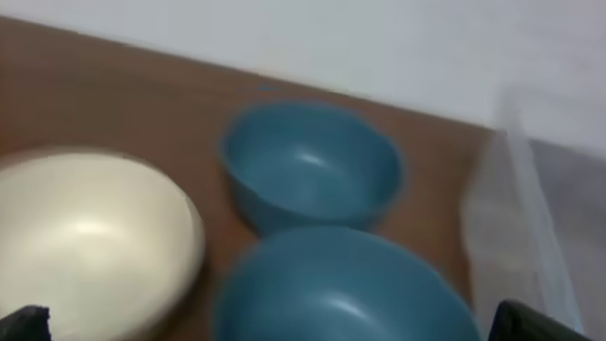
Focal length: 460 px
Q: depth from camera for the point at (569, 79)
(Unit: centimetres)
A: Approximately 59.8 cm.
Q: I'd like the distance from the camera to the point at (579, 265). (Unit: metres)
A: It's about 0.462 m away.
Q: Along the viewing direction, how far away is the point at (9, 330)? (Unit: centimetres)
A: Its depth is about 7.7 cm.
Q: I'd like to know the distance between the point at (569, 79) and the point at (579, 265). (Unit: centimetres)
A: Roughly 25.3 cm in a straight line.
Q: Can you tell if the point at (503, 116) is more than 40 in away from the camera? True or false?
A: False
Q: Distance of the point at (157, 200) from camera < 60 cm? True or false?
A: True
